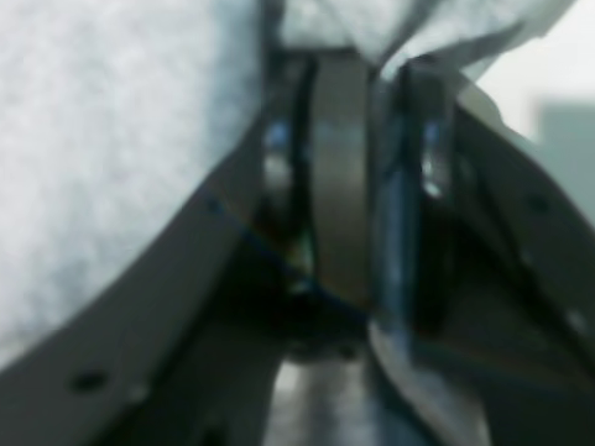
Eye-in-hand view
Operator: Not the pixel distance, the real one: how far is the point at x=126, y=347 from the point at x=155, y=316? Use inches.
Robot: 0.2
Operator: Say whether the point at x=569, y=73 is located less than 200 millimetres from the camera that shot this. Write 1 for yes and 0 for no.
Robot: 1
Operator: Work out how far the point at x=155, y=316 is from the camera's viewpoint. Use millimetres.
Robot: 71
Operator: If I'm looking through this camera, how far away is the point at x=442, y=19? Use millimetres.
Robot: 104
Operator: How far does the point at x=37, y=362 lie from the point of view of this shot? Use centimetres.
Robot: 6.7
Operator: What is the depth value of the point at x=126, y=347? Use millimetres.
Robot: 67
